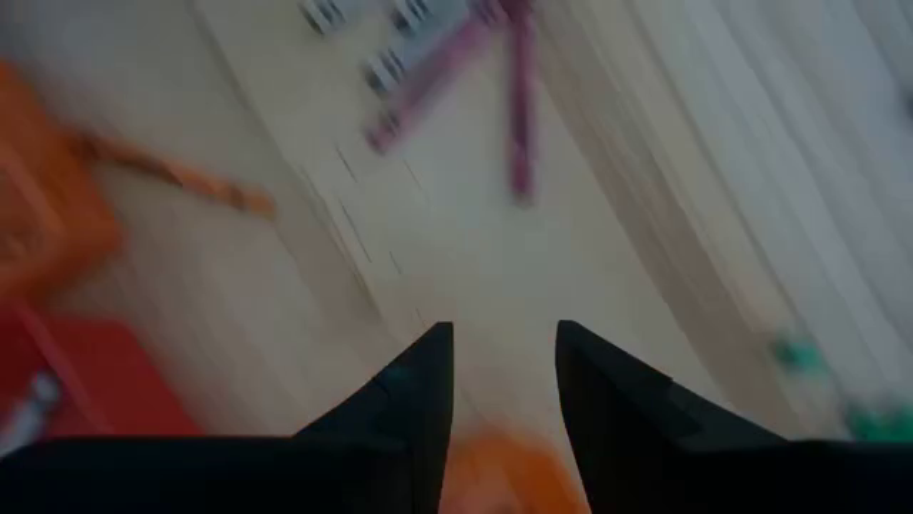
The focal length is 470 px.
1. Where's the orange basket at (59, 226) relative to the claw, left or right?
Left.
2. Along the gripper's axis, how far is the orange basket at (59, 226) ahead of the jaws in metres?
0.035 meters.
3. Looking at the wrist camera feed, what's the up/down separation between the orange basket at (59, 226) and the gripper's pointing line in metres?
Up 0.017 meters.
